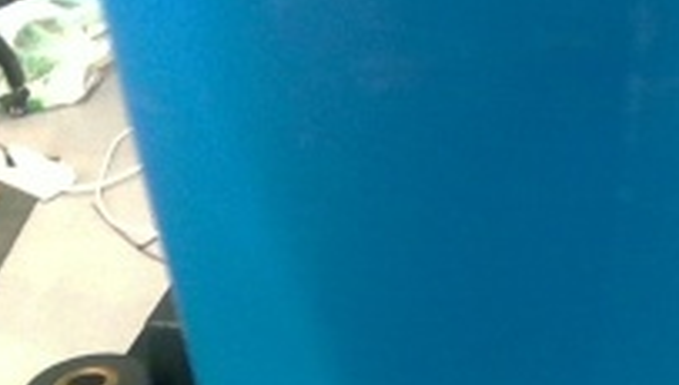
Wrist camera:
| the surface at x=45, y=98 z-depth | 2.20 m |
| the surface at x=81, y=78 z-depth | 2.23 m |
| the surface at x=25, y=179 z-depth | 1.80 m |
